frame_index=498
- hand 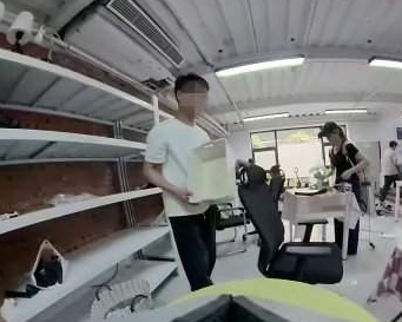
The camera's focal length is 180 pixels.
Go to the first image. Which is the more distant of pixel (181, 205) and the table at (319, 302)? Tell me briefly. Pixel (181, 205) is the more distant one.
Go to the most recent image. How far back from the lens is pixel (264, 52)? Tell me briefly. Estimated at 2.54 metres.
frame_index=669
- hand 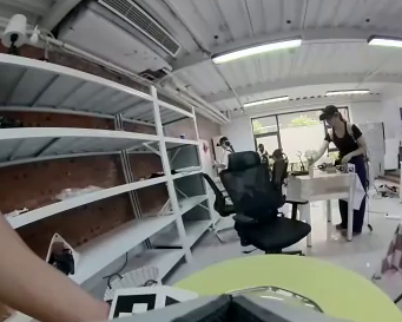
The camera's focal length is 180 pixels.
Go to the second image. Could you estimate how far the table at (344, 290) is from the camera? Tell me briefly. 0.26 metres.
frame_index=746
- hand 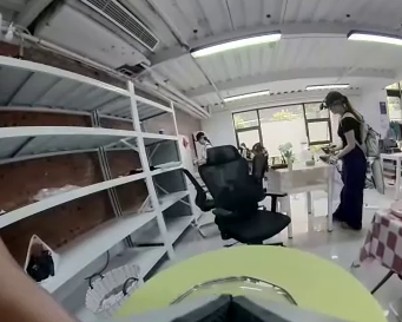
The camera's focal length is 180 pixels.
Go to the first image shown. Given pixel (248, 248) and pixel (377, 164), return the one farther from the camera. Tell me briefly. Pixel (377, 164) is more distant.
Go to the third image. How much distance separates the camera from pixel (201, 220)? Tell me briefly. 3.14 metres, roughly.
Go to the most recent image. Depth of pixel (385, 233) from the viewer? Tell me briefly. Around 0.53 metres.
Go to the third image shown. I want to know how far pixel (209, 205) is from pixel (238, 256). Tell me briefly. They're about 1.84 metres apart.
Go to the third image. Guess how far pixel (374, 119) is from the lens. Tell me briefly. Roughly 4.27 metres.
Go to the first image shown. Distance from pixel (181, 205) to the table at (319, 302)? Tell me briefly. Around 0.89 metres, point to point.
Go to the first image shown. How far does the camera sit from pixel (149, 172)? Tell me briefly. 1.12 metres from the camera.
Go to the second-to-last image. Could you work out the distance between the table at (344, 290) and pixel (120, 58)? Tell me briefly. Around 2.80 metres, point to point.
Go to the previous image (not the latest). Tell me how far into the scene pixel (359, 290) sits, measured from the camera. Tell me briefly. The depth is 0.24 metres.
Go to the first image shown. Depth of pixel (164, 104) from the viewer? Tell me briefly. Estimated at 3.43 metres.
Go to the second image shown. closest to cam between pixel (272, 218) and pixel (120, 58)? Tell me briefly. Pixel (272, 218), it seems.
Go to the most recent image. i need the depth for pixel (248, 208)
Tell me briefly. Approximately 1.62 metres.
